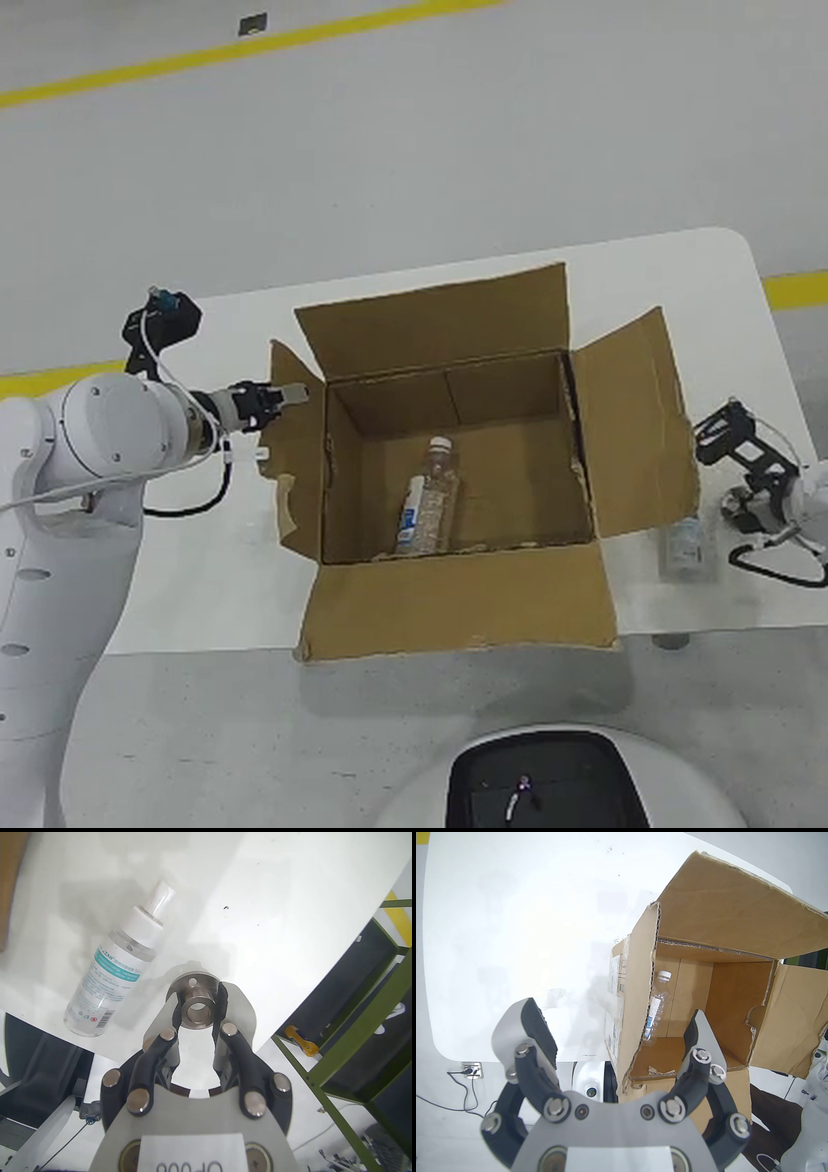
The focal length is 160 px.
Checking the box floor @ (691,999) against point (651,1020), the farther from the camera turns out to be the box floor @ (691,999).
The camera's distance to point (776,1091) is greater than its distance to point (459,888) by 139.5 cm.
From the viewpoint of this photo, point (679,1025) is 44.6 cm away.
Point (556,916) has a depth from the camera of 32.1 cm.
